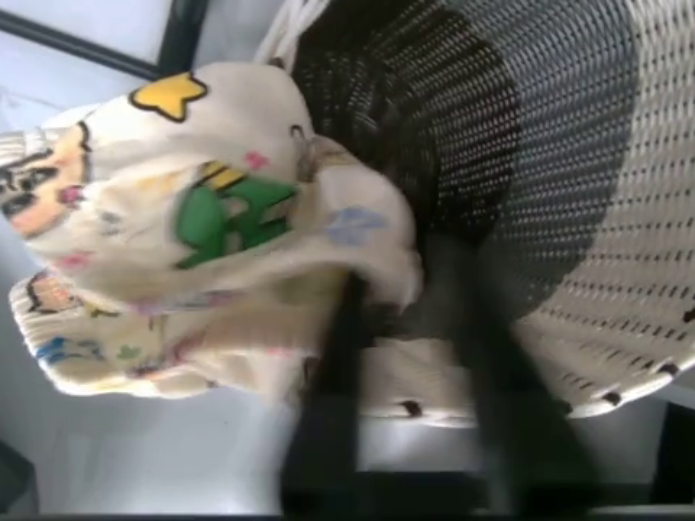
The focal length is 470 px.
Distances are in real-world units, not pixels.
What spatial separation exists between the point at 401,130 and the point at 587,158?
10.13 inches

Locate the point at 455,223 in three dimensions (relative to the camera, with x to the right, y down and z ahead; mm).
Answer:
(143, -49, 617)

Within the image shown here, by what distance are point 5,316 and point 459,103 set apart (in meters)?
0.594

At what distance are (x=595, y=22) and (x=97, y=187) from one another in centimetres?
51.9

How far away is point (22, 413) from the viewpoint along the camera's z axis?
0.527m

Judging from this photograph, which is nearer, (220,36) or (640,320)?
(640,320)

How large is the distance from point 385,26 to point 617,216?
1.126 feet

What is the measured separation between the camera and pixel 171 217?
5.58 inches

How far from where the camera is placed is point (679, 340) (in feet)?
0.882

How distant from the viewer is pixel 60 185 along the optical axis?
144 millimetres

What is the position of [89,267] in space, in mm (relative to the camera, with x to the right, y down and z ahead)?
(-77, 2, 144)

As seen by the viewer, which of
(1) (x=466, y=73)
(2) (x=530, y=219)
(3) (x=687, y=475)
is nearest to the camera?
(2) (x=530, y=219)

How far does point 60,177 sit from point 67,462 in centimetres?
53.4

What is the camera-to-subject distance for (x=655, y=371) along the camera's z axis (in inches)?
9.97

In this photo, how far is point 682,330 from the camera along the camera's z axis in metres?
0.274

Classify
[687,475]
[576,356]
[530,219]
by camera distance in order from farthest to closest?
1. [687,475]
2. [530,219]
3. [576,356]

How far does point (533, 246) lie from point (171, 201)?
41.3 centimetres

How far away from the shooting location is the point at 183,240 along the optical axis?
0.144m

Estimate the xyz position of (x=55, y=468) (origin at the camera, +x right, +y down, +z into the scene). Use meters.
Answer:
(-0.332, 0.237, 0.544)

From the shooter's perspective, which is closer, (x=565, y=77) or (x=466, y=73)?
(x=565, y=77)

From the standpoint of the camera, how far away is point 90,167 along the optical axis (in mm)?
143

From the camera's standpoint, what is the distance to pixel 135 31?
533mm

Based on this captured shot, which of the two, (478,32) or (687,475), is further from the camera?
(687,475)
